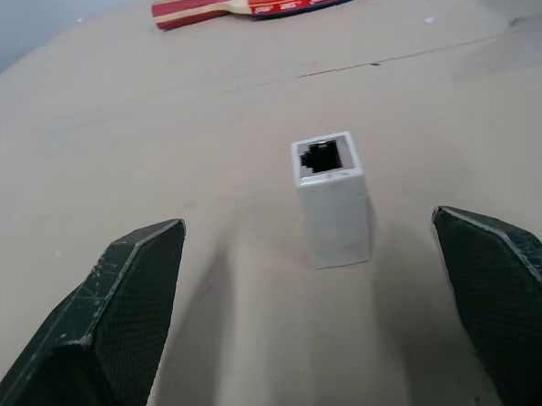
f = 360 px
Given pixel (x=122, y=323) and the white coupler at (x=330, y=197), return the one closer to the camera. pixel (x=122, y=323)
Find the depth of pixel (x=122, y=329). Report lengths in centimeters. 6 cm
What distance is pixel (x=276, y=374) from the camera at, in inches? 4 in
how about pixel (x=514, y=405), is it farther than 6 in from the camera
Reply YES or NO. NO
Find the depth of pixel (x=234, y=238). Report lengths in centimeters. 13 cm
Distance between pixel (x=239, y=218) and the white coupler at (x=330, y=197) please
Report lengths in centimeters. 5 cm
